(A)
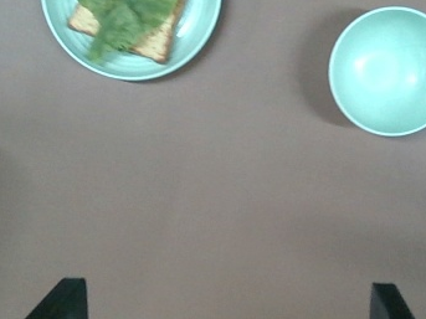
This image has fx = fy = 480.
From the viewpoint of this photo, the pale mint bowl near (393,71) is 527 millimetres away.
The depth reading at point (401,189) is 554 millimetres.
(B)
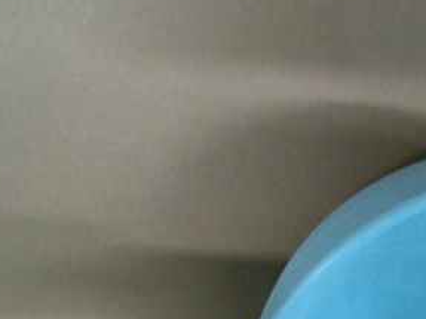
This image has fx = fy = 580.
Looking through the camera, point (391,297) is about 183 millimetres away.
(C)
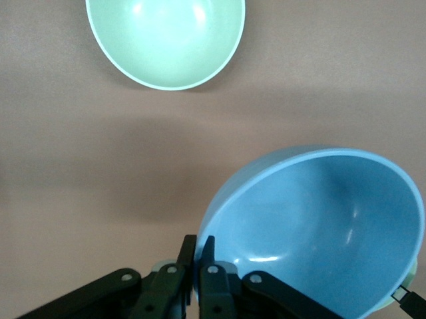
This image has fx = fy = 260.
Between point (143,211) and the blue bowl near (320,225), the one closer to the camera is the blue bowl near (320,225).
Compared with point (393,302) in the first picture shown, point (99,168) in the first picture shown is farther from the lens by 453 millimetres.
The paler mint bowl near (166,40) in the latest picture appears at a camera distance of 270 millimetres.
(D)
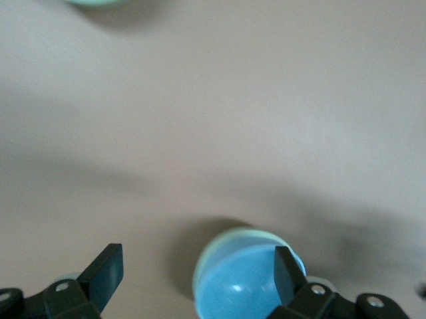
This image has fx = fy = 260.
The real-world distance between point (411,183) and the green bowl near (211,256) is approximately 317 millimetres.
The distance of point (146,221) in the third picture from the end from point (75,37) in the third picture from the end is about 59 millimetres.
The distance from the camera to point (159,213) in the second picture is 184 millimetres.
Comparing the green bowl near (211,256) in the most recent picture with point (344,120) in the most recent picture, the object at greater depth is point (344,120) in the most recent picture.
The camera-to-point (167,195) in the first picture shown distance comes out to 583 millimetres.
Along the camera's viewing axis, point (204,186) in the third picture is 338 millimetres out.
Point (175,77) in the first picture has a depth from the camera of 561 millimetres.
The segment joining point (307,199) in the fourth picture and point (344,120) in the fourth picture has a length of 120 millimetres.
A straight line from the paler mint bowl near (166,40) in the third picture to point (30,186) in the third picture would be 236 millimetres long.
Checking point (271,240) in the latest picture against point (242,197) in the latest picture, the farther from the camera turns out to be point (242,197) in the latest picture.
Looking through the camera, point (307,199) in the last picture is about 363 millimetres away.
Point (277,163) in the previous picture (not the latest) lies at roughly 121 millimetres from the camera.
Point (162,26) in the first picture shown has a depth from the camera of 530 millimetres.
